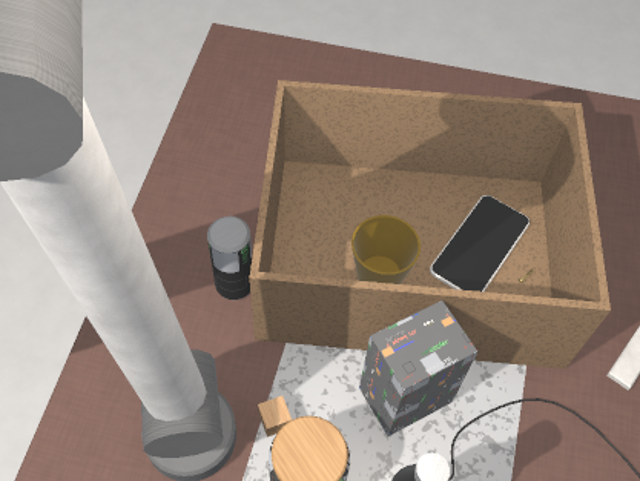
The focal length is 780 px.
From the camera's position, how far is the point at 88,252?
508 mm

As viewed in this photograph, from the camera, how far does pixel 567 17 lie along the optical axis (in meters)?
2.466

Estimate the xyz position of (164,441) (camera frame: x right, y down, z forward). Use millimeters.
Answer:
(-162, 208, 817)

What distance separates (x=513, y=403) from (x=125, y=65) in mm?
1712

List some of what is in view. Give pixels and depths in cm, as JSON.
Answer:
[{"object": "jar", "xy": [309, 466], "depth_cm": 83.3}, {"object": "can", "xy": [230, 257], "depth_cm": 95.1}, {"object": "box", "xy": [415, 366], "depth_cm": 84.2}]

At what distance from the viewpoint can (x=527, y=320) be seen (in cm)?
91.2

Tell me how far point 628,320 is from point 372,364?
388 millimetres

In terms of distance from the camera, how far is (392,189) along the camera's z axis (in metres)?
1.152

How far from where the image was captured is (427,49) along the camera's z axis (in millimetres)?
2375

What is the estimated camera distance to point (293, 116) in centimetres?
108.0

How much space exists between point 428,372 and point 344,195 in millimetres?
375

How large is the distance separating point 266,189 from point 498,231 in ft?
1.185

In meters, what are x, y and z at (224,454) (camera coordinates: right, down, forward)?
(-0.111, 0.247, 0.917)

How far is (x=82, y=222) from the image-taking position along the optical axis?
480 mm

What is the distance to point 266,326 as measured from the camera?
986mm
